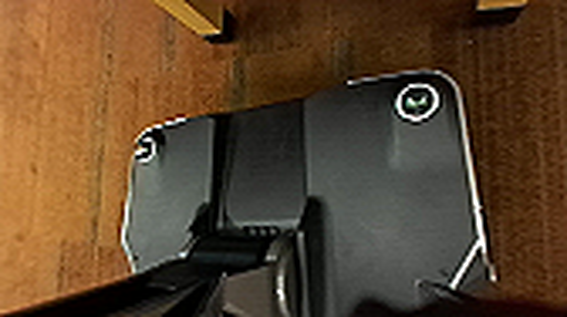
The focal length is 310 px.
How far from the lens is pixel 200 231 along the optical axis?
1.811 feet

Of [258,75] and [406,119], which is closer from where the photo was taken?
[406,119]

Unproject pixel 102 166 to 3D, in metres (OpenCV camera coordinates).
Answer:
(-0.671, 0.033, 1.140)

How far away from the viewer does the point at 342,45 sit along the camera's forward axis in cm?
78.9

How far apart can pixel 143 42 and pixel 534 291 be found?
4.286ft

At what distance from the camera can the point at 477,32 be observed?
2.179 feet

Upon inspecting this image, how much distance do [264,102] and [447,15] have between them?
1.602 feet

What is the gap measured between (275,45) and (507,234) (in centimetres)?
71.9

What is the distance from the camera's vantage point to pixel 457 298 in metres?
0.12

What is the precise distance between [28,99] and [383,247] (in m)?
1.70

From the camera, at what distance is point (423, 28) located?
28.02 inches

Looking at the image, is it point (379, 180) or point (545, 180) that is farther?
point (545, 180)

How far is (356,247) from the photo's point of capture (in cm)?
44.3

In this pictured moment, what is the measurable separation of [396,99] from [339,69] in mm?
370

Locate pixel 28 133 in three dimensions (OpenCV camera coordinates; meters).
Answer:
(-1.156, -0.114, 1.387)

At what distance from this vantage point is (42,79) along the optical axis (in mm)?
1379

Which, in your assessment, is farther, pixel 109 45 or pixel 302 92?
pixel 109 45

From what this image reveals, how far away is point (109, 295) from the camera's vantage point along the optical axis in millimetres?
263

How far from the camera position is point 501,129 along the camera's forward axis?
2.067 ft

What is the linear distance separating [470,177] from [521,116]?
0.34 m

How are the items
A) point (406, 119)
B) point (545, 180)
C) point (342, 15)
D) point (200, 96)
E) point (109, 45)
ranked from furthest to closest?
point (109, 45) → point (200, 96) → point (342, 15) → point (545, 180) → point (406, 119)

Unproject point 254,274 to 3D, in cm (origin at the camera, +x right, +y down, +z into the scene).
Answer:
(-3.2, 13.5, 35.3)

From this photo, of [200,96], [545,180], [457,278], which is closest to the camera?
[457,278]
